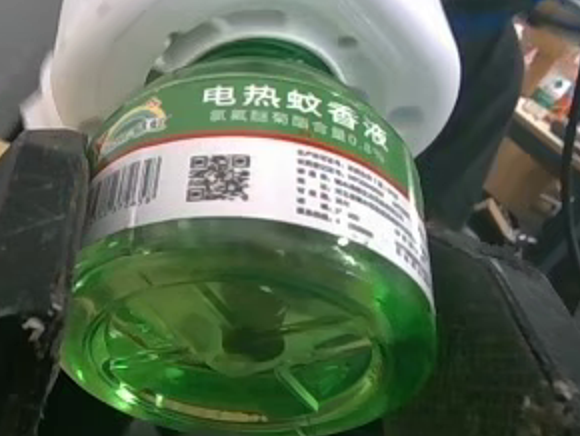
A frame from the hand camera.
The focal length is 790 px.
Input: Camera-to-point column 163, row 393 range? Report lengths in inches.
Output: 3.6
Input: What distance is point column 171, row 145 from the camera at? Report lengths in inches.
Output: 3.3
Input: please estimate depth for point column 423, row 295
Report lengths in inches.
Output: 3.1
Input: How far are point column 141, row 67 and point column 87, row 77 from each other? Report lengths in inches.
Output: 0.3
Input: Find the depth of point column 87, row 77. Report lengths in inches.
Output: 3.7
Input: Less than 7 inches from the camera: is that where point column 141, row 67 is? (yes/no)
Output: yes
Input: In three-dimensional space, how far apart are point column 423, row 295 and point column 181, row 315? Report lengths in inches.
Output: 0.9
